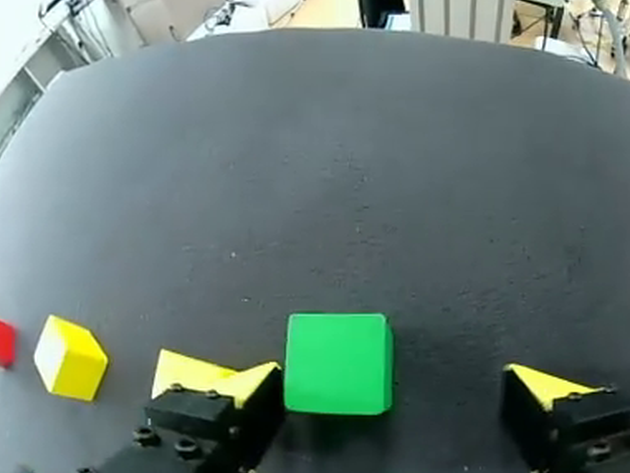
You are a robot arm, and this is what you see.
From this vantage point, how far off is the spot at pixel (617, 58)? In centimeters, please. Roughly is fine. 34cm
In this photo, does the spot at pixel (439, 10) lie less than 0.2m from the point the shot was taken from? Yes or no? no
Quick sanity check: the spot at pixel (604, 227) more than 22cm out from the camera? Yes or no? no
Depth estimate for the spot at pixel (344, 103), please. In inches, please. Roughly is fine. 7in
